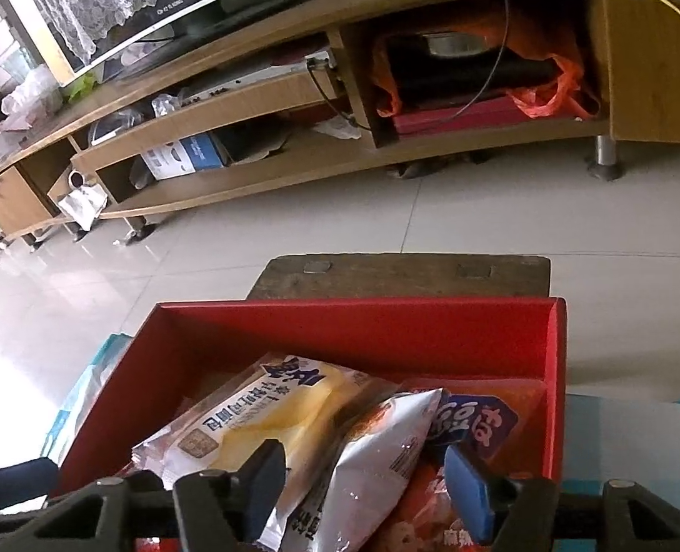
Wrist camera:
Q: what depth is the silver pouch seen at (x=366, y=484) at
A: 7.8 in
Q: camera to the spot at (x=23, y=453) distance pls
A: 31.3 in
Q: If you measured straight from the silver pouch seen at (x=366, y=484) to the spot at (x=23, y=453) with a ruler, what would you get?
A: 38.1 in
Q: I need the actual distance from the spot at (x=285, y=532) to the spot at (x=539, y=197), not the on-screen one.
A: 28.5 in
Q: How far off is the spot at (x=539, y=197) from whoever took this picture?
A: 29.7 in
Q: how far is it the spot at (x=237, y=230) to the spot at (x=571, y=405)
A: 33.9 in
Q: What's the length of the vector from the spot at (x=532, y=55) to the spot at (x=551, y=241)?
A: 11.8 in
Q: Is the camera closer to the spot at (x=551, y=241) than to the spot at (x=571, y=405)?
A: no
